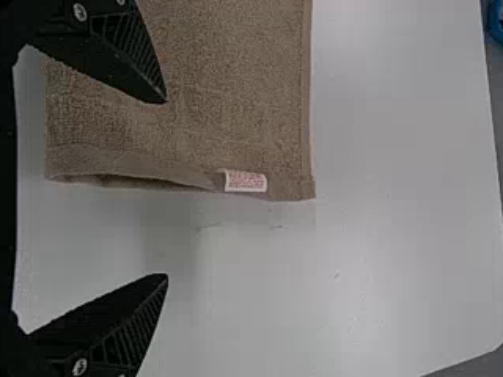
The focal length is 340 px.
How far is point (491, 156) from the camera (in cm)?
37.4
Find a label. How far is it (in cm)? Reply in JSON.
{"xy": [242, 181], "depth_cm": 21.2}
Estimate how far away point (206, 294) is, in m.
0.22
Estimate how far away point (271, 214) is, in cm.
24.8
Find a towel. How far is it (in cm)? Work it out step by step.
Pixel: (231, 43)
Edges: (46, 100), (308, 100)
Size in pixels = 308 - 46 = 262 px
Actual size ≈ 16.8 cm
Depth = focal length · actual size / size in pixels = 340 · 16.8 / 262 = 21.8 cm
